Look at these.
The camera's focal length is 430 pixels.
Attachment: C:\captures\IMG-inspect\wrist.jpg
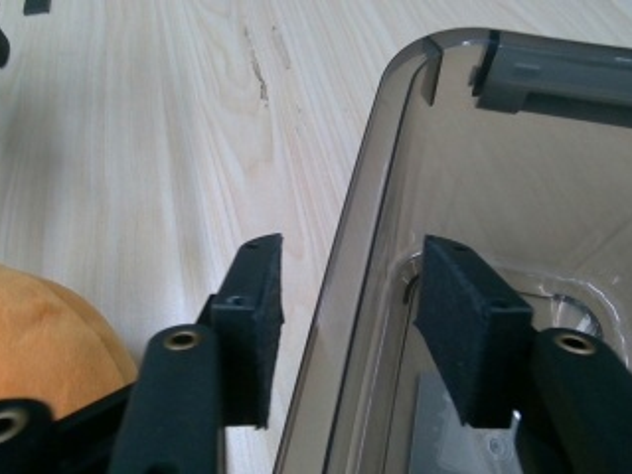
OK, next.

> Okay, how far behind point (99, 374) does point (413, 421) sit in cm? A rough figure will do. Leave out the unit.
6
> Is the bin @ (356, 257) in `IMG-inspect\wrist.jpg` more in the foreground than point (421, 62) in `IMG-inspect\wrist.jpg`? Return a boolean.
True
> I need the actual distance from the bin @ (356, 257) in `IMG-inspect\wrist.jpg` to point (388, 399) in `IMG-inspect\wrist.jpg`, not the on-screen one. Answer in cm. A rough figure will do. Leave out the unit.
12
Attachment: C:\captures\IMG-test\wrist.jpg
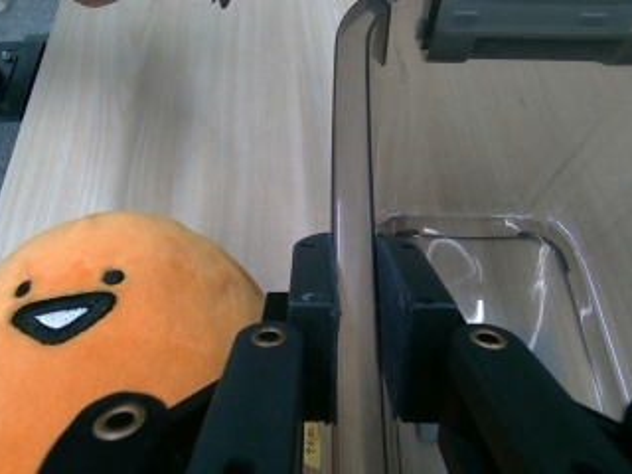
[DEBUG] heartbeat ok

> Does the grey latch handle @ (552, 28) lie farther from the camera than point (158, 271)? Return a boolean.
True
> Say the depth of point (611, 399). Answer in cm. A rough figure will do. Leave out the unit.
21
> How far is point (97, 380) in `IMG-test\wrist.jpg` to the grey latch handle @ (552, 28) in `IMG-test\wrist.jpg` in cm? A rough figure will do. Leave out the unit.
18
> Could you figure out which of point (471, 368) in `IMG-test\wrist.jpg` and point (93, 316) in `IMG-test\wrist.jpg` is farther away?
point (93, 316) in `IMG-test\wrist.jpg`
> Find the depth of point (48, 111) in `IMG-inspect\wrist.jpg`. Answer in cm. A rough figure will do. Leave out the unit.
32
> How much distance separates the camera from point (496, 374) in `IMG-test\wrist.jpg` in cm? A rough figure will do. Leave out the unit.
6
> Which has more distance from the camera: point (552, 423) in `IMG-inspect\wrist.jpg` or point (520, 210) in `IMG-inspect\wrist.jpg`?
point (520, 210) in `IMG-inspect\wrist.jpg`
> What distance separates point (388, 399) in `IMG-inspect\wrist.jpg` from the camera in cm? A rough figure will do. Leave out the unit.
21
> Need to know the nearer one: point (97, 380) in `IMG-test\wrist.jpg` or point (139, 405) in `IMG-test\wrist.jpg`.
point (139, 405) in `IMG-test\wrist.jpg`
